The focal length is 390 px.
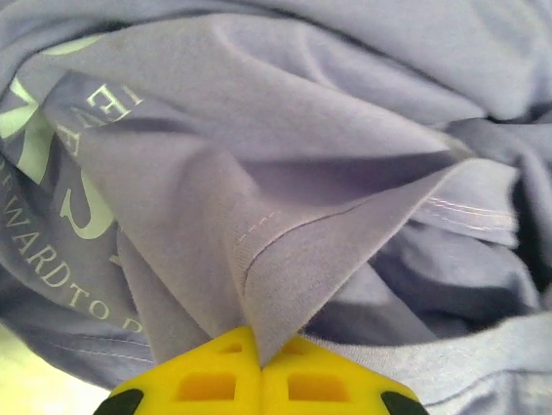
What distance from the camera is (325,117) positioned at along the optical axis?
10.5 centimetres

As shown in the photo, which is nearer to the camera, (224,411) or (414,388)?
(224,411)

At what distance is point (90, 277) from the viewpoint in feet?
0.442

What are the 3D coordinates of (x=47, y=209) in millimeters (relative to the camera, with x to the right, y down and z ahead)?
(-80, 1, 131)

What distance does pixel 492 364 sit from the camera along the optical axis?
0.110 metres

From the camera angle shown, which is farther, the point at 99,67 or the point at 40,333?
the point at 40,333

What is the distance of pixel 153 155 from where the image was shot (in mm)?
105

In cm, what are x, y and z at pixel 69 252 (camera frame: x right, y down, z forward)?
(-7.4, 1.6, 13.3)

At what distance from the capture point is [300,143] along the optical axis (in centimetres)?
10.9

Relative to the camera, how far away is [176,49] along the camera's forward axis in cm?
9.9

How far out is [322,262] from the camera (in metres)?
0.083

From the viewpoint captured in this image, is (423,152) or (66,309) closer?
(423,152)

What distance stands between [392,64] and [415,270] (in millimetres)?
65

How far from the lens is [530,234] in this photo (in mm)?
145

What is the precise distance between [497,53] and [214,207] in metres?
0.105

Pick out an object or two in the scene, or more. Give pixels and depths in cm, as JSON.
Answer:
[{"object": "shirt", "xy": [274, 216], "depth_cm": 9.1}, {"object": "lettering", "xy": [35, 148], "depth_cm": 12.2}]

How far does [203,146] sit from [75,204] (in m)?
0.056

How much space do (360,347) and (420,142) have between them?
0.059 metres
